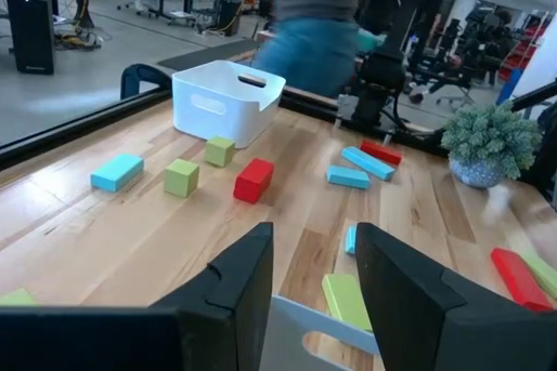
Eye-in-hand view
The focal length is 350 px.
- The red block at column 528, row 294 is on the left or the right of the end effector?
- Right.
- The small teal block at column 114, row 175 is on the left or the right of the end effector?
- Left.
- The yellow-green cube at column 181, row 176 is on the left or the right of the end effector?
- Left.
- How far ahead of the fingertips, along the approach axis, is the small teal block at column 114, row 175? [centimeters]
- 25.6 cm.
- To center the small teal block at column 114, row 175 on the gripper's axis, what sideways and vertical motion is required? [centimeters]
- Left by 19.8 cm and down by 6.9 cm.
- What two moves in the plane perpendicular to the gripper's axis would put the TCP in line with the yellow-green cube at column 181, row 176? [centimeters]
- Left by 12.8 cm and down by 7.3 cm.
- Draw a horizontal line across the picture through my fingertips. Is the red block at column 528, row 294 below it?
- Yes.
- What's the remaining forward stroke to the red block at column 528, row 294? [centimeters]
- 19.7 cm.
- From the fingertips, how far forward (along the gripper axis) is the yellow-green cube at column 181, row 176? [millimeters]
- 265 mm.
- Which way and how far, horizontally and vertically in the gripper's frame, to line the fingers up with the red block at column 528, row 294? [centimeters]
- Right by 23.3 cm and down by 17.6 cm.
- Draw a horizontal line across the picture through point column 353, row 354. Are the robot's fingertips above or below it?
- Above.
